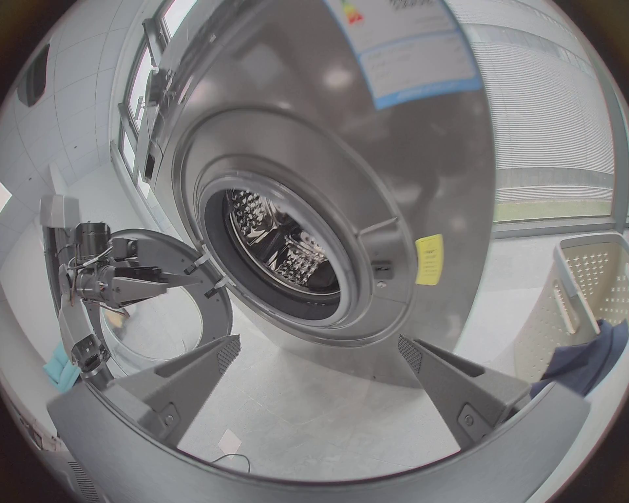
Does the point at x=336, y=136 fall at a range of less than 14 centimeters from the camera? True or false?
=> true
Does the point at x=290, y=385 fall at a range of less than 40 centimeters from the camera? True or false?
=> false
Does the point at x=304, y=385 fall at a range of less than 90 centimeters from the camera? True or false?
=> true
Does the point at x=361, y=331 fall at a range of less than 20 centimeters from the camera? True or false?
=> false
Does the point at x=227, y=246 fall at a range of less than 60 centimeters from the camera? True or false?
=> true
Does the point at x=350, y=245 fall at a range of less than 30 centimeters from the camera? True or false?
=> true
